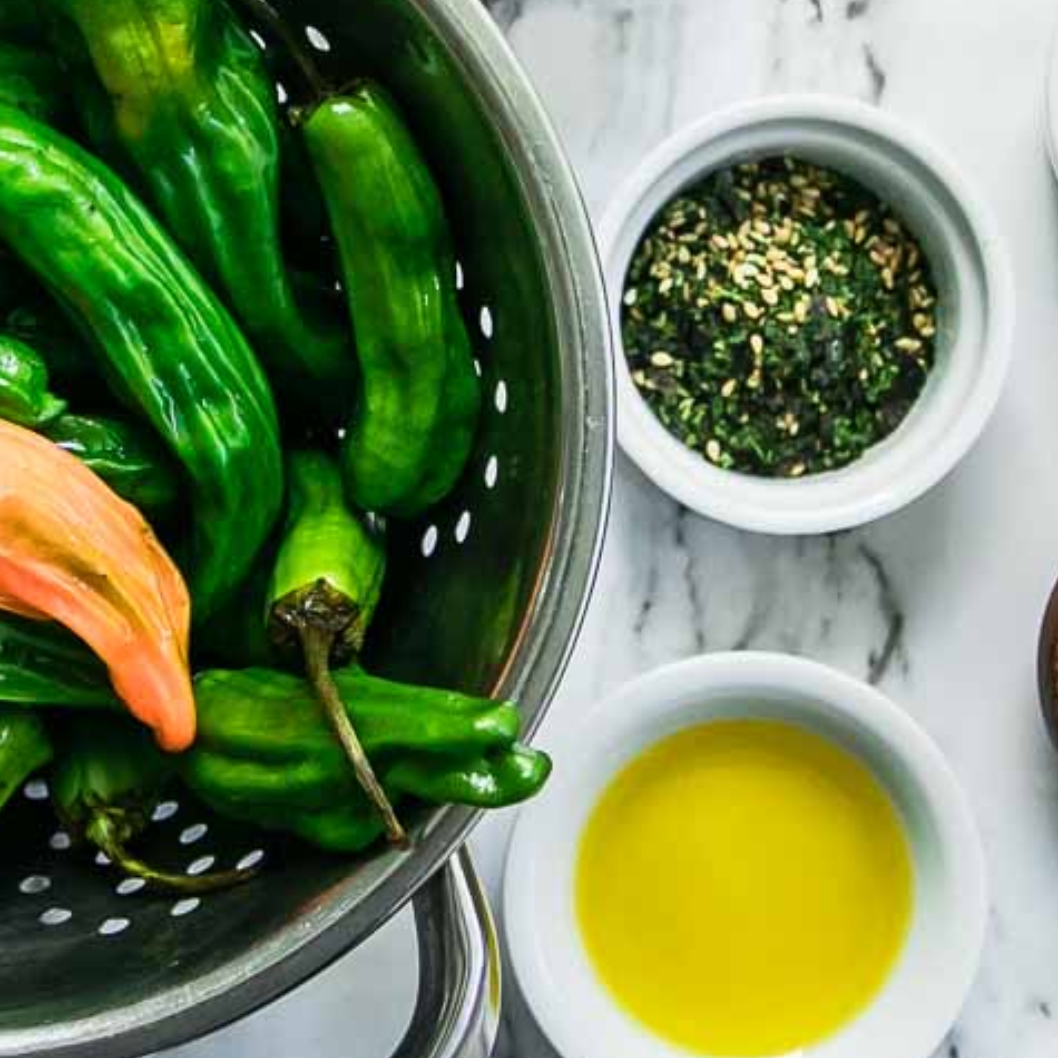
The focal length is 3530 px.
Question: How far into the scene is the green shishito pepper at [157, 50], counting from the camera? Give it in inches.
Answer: Its depth is about 18.8 inches.

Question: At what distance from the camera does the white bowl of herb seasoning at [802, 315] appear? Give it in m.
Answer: Maybe 0.534 meters.

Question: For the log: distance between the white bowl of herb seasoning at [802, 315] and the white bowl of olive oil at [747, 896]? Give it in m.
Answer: The distance is about 0.091 meters.

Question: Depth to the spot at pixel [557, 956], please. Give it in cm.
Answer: Depth: 53.5 centimeters.

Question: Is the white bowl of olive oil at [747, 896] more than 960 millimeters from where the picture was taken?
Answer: no

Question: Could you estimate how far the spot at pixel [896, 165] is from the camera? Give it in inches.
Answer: Approximately 21.0 inches.

